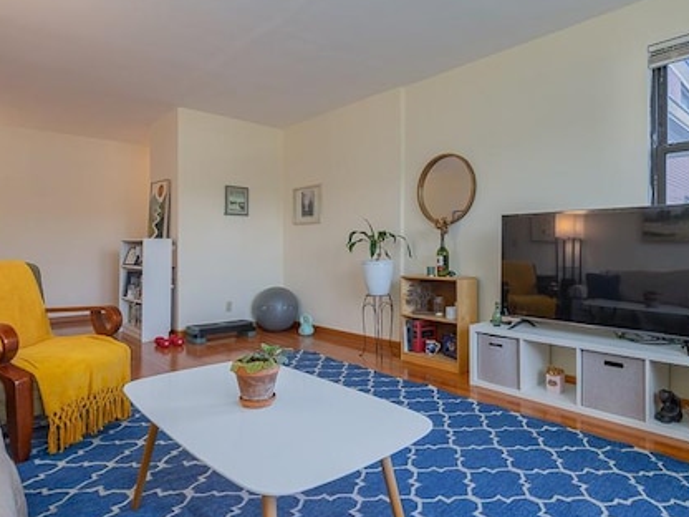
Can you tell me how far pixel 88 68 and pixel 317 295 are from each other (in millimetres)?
2961

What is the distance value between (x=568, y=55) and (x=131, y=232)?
5.84m

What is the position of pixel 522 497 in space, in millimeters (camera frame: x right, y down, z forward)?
(691, 921, 1697)

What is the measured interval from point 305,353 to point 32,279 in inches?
82.1

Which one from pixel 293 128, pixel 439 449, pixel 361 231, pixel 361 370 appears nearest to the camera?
pixel 439 449

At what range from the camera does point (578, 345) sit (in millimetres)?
2496

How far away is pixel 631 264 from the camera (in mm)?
2447

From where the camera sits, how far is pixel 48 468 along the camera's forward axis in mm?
2041

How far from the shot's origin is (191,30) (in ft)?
10.1

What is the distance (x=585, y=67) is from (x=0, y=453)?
11.6ft

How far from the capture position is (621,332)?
8.69ft

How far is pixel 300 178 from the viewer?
5274 mm

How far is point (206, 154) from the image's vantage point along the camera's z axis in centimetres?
491

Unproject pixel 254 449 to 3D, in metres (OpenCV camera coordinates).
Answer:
(-0.24, 0.53, 1.25)

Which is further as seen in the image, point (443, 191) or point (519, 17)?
point (443, 191)

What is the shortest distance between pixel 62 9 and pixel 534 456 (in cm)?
364

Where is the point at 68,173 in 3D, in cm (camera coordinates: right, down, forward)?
(-355, -111, 597)

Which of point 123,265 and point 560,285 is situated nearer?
point 560,285

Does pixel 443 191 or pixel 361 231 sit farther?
pixel 361 231

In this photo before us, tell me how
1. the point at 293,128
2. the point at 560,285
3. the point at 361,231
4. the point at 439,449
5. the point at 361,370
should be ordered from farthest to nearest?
the point at 293,128, the point at 361,231, the point at 361,370, the point at 560,285, the point at 439,449

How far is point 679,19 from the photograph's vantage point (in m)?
2.43

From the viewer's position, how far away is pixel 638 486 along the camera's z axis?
1745mm

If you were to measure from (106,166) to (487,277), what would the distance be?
5.34 metres
